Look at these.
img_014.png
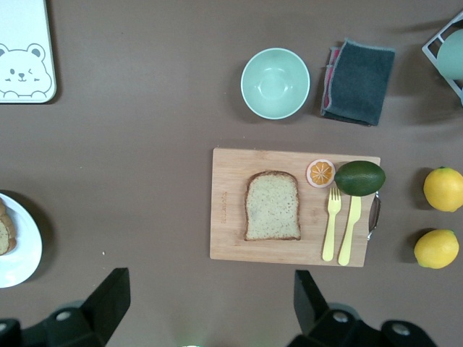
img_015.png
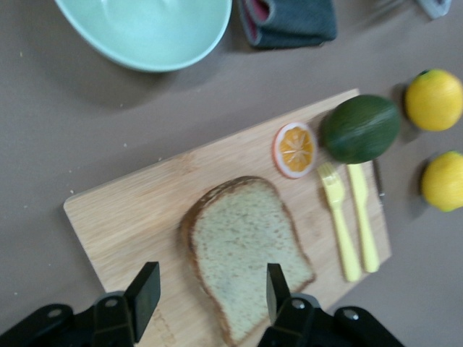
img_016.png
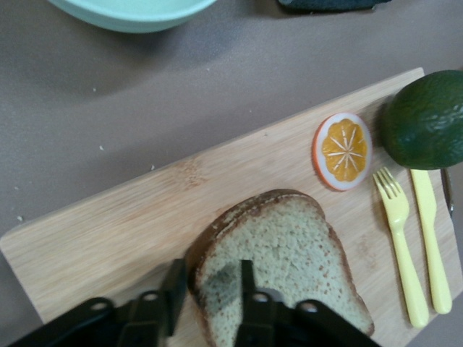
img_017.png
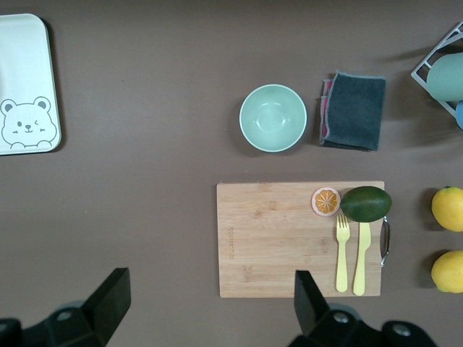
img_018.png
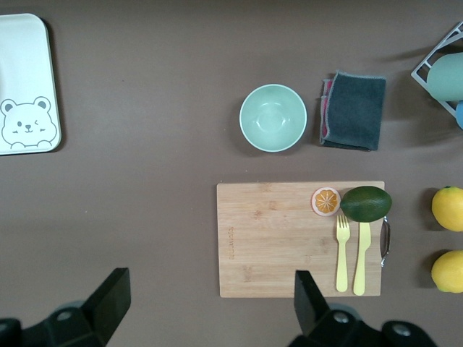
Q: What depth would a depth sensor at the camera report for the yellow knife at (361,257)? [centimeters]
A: 55.6 cm
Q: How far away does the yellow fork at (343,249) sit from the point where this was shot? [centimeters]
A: 55.5 cm
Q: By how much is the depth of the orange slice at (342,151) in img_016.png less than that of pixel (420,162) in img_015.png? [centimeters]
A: 22.1 cm
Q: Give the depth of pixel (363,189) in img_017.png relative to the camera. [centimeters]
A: 50.5 cm
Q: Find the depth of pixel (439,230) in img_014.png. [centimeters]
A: 55.4 cm
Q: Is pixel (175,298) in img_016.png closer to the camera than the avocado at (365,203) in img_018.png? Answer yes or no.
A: yes
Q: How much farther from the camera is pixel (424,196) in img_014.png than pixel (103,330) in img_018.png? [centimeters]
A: 45.2 cm
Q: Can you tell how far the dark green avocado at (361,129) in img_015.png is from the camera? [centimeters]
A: 26.5 cm
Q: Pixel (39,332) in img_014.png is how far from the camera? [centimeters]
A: 10.0 cm
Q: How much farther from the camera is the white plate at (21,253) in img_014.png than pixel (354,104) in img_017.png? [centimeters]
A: 8.8 cm
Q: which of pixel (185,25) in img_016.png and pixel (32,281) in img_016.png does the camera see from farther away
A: pixel (185,25) in img_016.png
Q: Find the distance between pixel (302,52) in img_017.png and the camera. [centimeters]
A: 53.8 cm
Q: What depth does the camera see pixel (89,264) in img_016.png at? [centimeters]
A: 14.9 cm
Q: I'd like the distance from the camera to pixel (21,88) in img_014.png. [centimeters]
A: 55.2 cm
